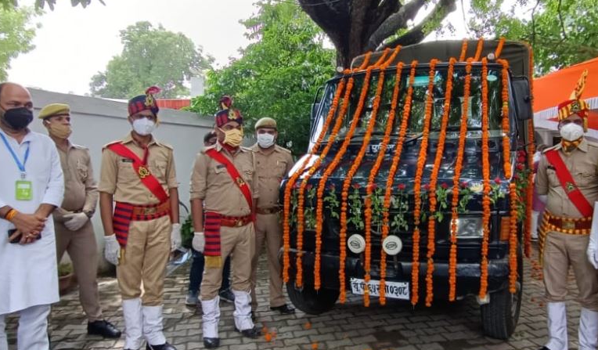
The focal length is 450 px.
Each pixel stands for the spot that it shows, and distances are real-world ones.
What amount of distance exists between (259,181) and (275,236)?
56 centimetres

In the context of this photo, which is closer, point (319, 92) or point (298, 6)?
point (319, 92)

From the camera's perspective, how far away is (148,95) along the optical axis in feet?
12.3

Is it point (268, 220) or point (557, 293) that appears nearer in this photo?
point (557, 293)

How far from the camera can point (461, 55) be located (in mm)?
5001

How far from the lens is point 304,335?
402cm

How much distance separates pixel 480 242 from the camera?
3121 mm

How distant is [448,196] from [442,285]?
25.4 inches

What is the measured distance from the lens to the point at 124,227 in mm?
3496

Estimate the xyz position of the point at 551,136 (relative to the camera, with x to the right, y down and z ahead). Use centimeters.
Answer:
(755, -115, 1307)

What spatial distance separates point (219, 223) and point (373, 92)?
2038mm

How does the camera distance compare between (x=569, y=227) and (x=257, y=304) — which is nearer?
(x=569, y=227)

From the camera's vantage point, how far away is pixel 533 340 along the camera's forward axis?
377 cm

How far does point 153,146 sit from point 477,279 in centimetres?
271

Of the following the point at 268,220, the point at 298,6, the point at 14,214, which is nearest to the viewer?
the point at 14,214

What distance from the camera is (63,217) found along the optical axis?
3.86 meters

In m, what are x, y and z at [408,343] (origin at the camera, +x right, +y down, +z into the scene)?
(0.95, 1.45, 3.78)

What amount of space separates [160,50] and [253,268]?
52.1 m

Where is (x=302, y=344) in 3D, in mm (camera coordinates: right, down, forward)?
(32, 1462, 3827)

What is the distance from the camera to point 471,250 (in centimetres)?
316

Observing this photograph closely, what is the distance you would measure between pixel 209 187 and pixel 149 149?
58cm

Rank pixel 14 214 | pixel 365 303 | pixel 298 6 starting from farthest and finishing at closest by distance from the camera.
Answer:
pixel 298 6, pixel 365 303, pixel 14 214

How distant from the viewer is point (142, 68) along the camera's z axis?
5131cm
